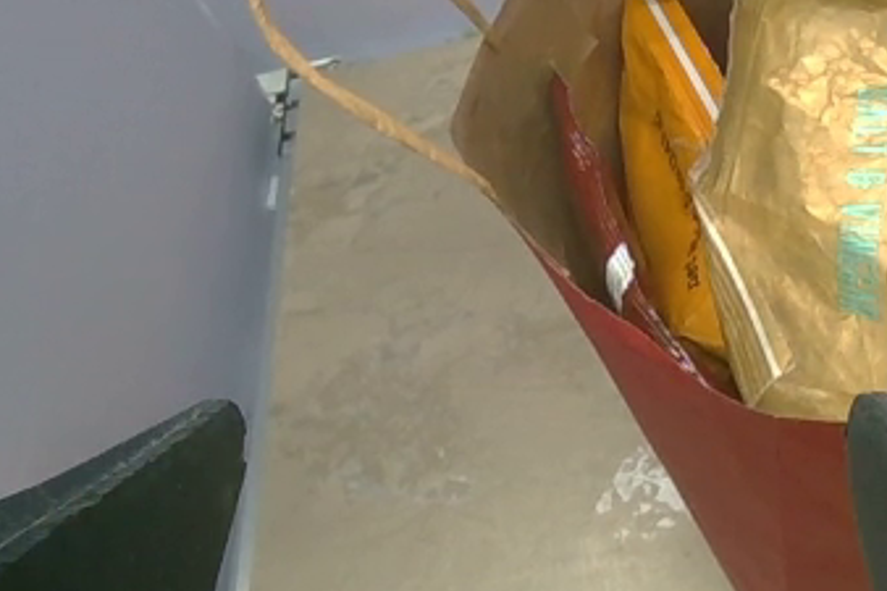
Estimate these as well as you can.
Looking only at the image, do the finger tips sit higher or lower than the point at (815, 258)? The finger tips are lower in the image.
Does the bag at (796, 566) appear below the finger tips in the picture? Yes.
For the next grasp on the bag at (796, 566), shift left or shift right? I'd say right.
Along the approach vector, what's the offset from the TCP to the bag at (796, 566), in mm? Approximately 45 millimetres.
